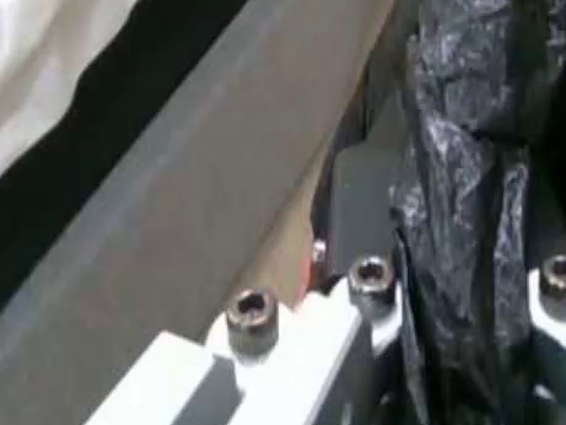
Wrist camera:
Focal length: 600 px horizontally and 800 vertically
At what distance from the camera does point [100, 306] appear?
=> 21.0in
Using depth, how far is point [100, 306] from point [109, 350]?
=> 1.4in
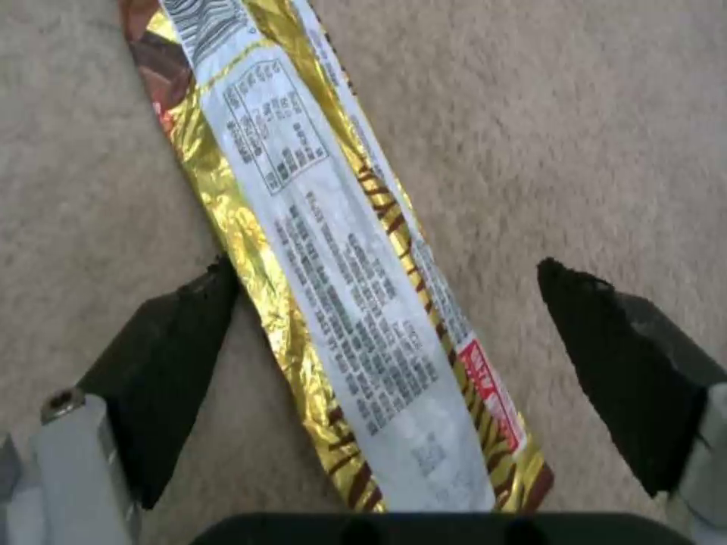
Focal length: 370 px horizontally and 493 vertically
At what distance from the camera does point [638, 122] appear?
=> 7.3in
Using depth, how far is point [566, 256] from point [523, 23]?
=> 3.4in
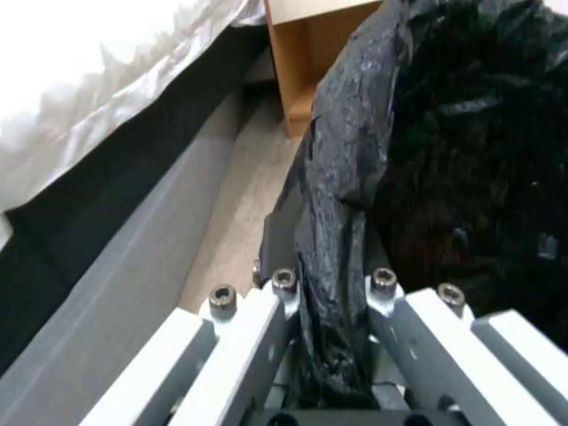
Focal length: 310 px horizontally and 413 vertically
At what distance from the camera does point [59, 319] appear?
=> 17.0in
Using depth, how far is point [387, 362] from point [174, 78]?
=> 25.3in
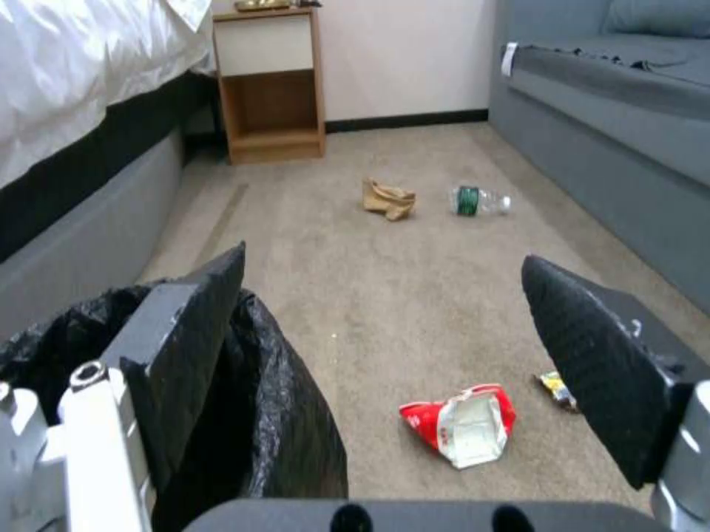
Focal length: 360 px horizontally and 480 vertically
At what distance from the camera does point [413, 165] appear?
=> 55.7in
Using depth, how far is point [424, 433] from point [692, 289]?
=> 24.3in
